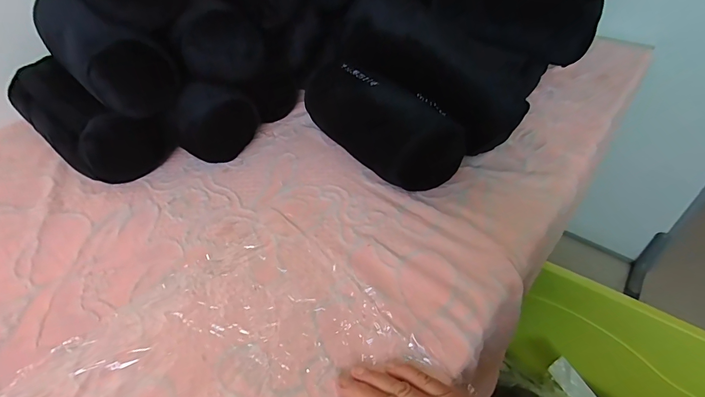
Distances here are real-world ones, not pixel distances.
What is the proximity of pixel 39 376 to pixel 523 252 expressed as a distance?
48.5cm

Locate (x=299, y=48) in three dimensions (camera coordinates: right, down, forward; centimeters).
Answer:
(-8.9, -25.2, 62.4)

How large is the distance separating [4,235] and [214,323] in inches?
12.85

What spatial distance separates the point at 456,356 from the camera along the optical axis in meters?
0.352

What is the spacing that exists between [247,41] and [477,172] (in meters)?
0.383

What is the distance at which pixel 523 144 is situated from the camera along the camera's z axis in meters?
0.619

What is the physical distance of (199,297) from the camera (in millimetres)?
352

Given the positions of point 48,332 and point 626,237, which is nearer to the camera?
point 48,332

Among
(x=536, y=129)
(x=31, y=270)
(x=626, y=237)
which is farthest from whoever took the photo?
(x=626, y=237)

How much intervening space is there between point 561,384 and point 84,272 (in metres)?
0.884

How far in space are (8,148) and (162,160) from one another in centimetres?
26.4

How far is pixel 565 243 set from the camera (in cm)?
145.3

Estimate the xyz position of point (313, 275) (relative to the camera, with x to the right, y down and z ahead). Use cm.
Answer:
(-4.4, 8.5, 41.4)

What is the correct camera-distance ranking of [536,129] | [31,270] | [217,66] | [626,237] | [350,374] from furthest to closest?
[626,237] → [536,129] → [217,66] → [31,270] → [350,374]

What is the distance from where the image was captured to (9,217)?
1.557ft

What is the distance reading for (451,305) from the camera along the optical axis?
1.280 ft

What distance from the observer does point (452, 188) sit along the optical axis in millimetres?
535

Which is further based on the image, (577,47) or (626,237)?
(626,237)

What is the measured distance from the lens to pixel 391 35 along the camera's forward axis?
55.5 cm

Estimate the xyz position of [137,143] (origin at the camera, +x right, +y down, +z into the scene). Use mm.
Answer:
(-305, -78, 523)

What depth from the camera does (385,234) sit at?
1.530ft

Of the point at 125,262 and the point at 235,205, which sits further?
the point at 235,205

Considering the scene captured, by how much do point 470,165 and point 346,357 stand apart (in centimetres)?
35.8
